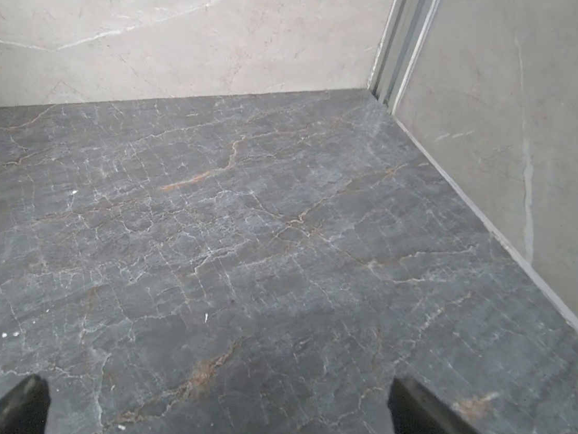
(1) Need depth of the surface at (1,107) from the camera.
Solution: 359 mm
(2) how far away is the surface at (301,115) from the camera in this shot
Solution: 435 mm
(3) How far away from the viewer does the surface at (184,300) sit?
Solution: 251 mm
